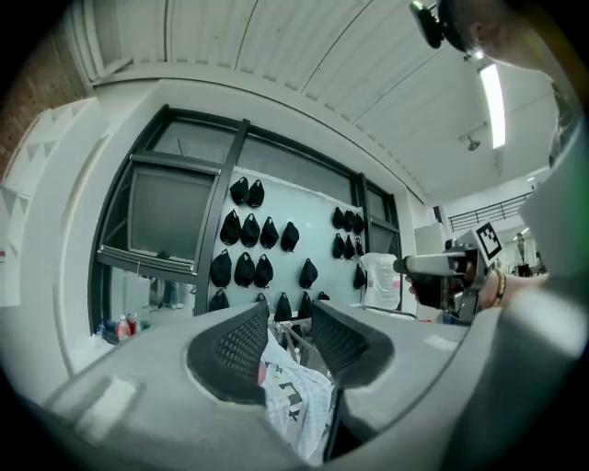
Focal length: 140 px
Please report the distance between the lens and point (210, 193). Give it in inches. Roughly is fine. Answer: It's roughly 38 in from the lens.
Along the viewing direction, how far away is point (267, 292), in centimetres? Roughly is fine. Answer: That's 109 cm.
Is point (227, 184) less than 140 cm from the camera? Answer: yes
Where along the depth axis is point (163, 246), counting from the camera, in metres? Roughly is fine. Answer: Approximately 0.94 m.
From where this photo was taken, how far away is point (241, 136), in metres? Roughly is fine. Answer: It's roughly 1.15 m from the lens.
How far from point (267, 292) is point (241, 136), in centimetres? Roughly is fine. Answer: Somewhere around 145 cm.
